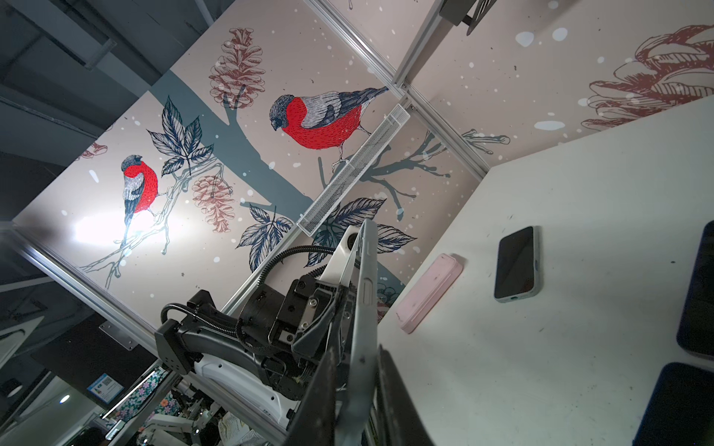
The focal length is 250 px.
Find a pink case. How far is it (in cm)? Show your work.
Position in the image: (442, 273)
Edges: (399, 324), (454, 258)
Size in pixels = √((454 − 399)² + (324 − 258)²) = 86 px
Real size ≈ 19.6 cm
Depth = focal length × real size ÷ size in pixels = 250 × 19.6 ÷ 86 = 57.0 cm
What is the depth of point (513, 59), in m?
0.56
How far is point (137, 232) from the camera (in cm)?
71.9
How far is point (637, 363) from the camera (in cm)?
25.1
